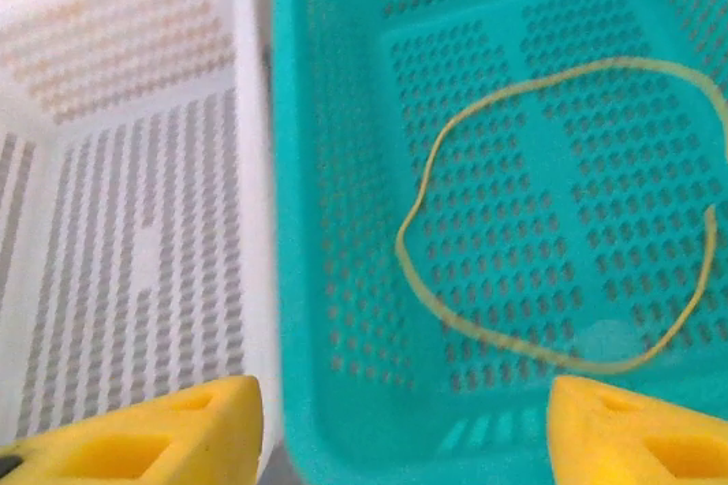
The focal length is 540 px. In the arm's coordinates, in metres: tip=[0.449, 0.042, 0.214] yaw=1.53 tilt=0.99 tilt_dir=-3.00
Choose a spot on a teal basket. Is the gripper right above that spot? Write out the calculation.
Teal basket: pixel (305, 329)
Going straight down, the gripper lands at: (481, 447)
Offset right in the image ~ -0.064 m
Offset up in the image ~ 0.041 m
Image right, in the arm's axes = (cos(yaw), sin(yaw)) = (cos(1.53), sin(1.53)) = (0.041, 0.999)
Image up, in the arm's axes = (-sin(yaw), cos(yaw)) = (-0.999, 0.041)
Move = offset right * image right + offset up * image up = -0.064 * (0.041, 0.999) + 0.041 * (-0.999, 0.041) = (-0.044, -0.062) m
Target = tip + move = (0.449, 0.042) + (-0.044, -0.062) = (0.405, -0.020) m
Distance to move = sqrt((-0.044)**2 + (-0.062)**2) = 0.076 m
Lined up (within 0.02 m)? 0.076 >= 0.02, so no
